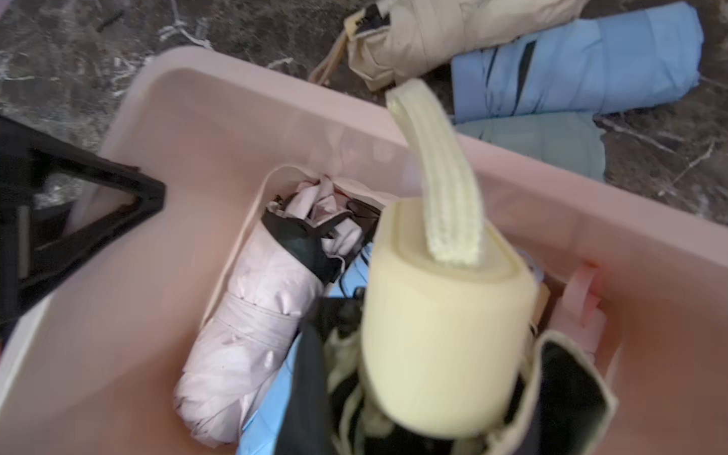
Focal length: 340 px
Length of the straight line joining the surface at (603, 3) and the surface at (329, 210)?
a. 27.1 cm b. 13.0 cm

a. 27.1 cm

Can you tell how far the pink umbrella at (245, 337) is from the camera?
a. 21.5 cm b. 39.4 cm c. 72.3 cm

a. 21.5 cm

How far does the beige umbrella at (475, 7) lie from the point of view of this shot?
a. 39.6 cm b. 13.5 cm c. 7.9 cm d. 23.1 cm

d. 23.1 cm

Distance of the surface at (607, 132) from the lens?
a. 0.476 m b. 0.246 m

b. 0.246 m

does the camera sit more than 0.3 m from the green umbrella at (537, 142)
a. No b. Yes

a. No

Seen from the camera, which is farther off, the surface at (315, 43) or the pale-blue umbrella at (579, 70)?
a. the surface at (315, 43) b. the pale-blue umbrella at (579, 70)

a. the surface at (315, 43)

